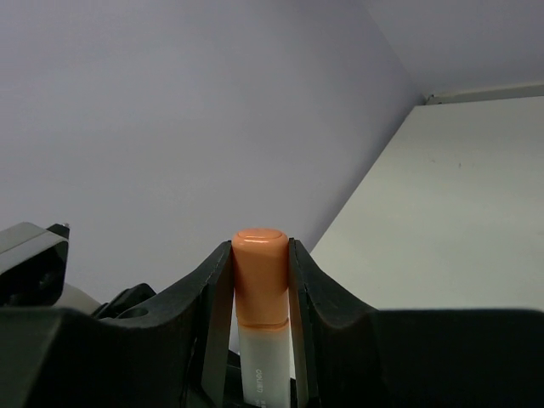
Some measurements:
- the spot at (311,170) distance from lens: 25 inches
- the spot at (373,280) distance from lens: 19 inches
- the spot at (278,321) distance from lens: 6 inches
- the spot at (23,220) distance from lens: 19 inches
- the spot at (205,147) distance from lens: 22 inches
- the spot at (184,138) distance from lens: 21 inches
